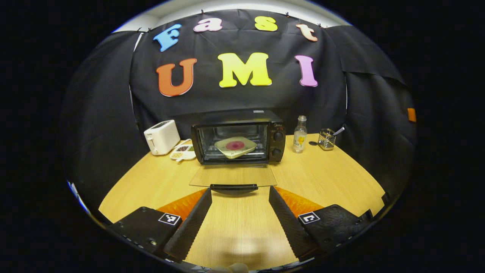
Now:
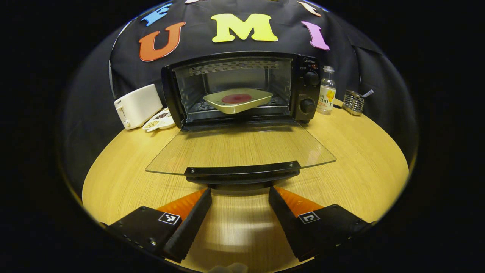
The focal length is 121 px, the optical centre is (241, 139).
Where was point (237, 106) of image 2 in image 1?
[234, 154]
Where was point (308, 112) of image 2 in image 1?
[277, 157]
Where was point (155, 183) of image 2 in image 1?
[188, 192]
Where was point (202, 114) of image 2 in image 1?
[214, 156]
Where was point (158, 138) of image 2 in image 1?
[184, 166]
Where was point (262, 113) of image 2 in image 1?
[249, 157]
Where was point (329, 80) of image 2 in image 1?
[301, 128]
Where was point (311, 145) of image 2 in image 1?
[275, 176]
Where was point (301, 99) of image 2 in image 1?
[272, 149]
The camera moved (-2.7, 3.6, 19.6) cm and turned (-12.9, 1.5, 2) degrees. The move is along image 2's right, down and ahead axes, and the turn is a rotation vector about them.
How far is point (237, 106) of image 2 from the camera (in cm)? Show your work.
In image 1: (234, 154)
Lens distortion: too large to triangulate
Depth ≈ 21.4 cm
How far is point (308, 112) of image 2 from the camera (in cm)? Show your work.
In image 1: (277, 157)
Lens distortion: too large to triangulate
Depth ≈ 22.4 cm
